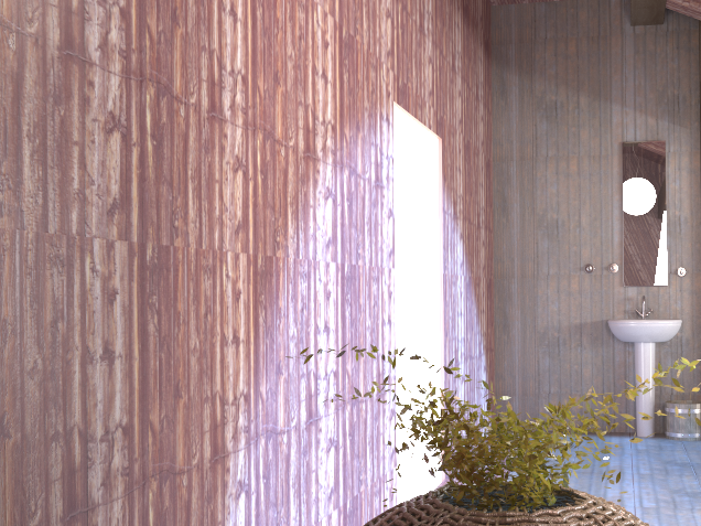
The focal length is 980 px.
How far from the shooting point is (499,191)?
8.30m

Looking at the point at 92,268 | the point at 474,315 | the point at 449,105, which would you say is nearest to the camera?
the point at 92,268

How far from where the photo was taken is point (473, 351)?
7.22 metres

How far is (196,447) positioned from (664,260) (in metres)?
5.98

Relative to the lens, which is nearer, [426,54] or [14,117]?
[14,117]

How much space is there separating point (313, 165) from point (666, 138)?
16.5 ft

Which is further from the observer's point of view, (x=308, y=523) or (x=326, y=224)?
(x=326, y=224)

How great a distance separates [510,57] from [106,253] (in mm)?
6544

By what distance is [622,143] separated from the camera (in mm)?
8005

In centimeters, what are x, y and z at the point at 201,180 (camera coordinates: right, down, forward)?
(-42, -23, 280)

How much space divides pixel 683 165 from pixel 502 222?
156cm

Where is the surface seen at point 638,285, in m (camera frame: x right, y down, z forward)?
(2.38, 0.18, 7.93)

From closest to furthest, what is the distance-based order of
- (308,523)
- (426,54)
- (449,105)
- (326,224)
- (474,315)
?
(308,523)
(326,224)
(426,54)
(449,105)
(474,315)

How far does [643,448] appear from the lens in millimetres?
7118

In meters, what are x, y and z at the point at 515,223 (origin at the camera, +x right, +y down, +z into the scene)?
(1.40, -0.34, 8.26)

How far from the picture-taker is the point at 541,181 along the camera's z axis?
8.20 metres

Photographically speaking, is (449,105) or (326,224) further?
(449,105)

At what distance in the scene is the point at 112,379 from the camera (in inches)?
91.2

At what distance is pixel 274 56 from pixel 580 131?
5.24 m

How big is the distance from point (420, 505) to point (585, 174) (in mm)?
6629

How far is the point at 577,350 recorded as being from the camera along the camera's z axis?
26.5 ft

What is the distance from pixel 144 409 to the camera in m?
2.46

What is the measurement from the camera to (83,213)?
87.1 inches
